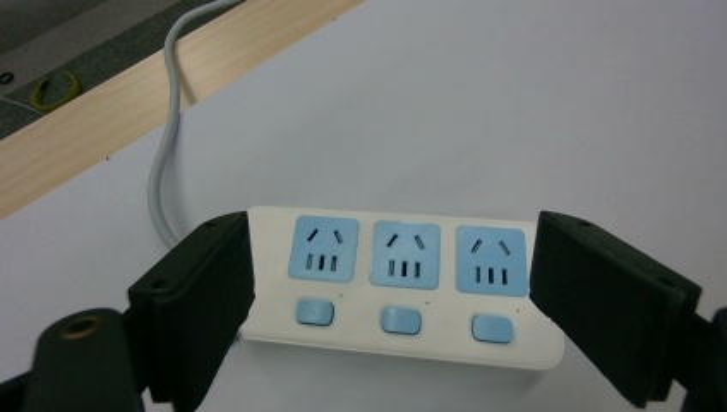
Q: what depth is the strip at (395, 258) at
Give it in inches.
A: 7 inches.
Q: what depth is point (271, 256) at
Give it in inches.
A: 8 inches.
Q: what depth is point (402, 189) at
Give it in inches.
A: 9 inches.
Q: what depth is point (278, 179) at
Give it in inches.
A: 10 inches.
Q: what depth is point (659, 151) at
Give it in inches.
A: 9 inches.
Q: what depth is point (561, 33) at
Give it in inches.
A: 11 inches.
